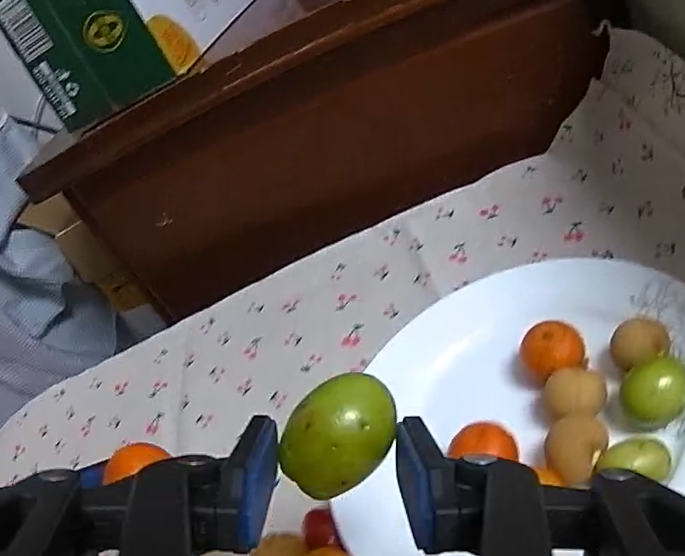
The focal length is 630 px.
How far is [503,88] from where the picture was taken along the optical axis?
0.425 metres

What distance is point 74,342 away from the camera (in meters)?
0.728

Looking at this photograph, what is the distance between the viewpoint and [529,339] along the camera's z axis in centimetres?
29.2

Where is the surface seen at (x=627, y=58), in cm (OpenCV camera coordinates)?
(18.5, -14.3, 36.4)

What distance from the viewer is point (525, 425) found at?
28.5 cm

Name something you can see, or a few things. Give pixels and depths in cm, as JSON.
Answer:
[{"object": "plate", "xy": [426, 367], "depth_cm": 33.6}, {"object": "green fruit", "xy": [337, 447], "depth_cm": 14.0}]

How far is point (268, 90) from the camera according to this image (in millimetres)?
430

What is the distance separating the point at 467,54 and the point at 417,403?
240 mm

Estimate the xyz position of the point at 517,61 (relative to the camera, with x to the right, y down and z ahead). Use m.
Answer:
(0.122, -0.151, 0.412)

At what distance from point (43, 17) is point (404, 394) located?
355 millimetres

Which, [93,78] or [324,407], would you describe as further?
[93,78]

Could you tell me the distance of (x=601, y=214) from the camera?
0.373 m

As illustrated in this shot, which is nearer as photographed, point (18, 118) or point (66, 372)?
point (66, 372)

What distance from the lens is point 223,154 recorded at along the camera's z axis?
46.5 centimetres

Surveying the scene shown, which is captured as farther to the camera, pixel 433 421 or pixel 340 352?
pixel 340 352

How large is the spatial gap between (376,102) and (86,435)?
32.9 cm

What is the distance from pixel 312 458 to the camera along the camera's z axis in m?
0.141

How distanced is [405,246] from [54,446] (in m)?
0.315
